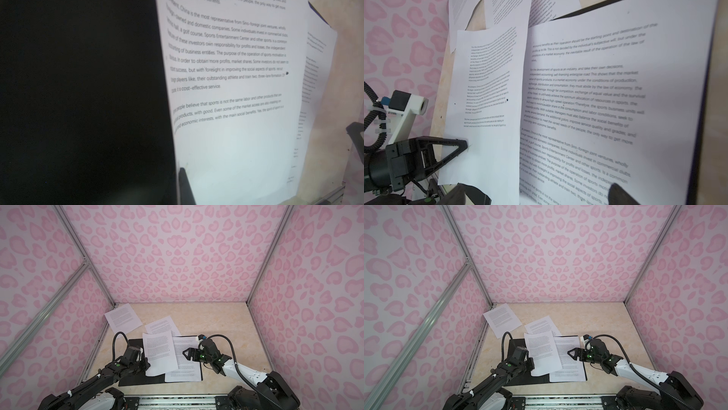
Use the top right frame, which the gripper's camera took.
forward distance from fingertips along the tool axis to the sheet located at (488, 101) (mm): 198
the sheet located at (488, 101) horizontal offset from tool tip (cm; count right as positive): -8.4
